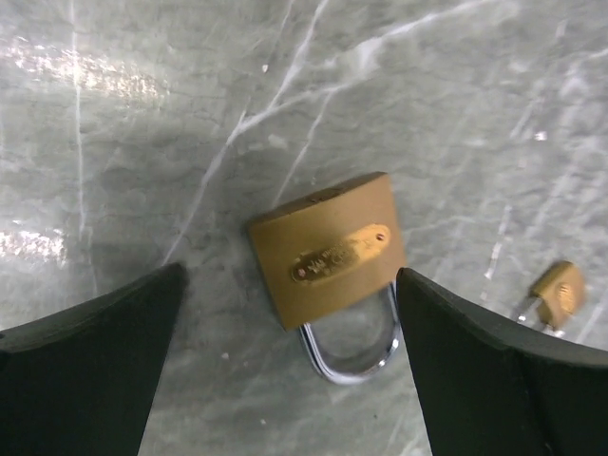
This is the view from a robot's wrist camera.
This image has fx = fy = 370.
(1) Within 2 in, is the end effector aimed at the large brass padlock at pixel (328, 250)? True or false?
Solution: true
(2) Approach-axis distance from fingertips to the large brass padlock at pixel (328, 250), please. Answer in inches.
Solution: Around 0.5 in to go.
